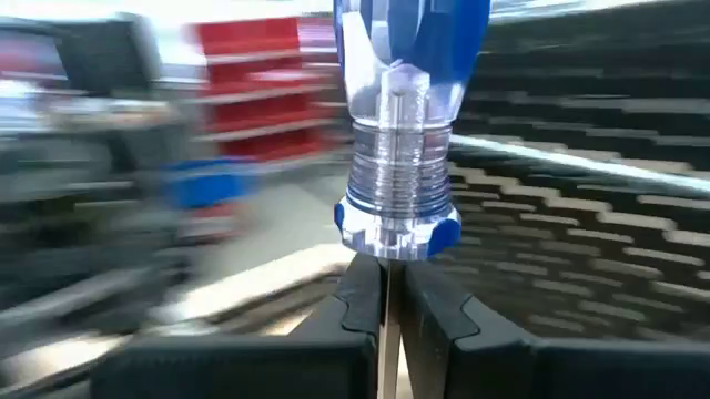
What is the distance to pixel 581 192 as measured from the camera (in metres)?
0.173

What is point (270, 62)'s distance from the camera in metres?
3.220

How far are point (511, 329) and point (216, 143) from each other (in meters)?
3.427

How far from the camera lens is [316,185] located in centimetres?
347.0

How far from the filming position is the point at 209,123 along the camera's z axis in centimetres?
310.6

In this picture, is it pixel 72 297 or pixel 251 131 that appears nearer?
pixel 72 297

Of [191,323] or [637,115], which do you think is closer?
[637,115]

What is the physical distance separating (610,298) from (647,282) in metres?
0.020

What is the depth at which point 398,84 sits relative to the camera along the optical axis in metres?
0.074

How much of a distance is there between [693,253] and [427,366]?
143 millimetres

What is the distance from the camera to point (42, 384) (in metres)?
0.499

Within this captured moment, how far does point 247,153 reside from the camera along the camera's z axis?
10.994 feet

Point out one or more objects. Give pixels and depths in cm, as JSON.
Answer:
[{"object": "blue-handled screwdriver", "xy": [405, 100], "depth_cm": 7.5}]

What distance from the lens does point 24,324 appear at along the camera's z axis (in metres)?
0.244

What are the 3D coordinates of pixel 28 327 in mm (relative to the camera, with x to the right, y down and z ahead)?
(-227, 87, 245)

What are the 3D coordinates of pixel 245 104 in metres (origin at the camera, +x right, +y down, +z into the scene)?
(-0.996, -0.872, 3.217)

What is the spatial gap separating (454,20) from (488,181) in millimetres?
160

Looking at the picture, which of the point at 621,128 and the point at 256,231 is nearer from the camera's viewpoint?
the point at 621,128
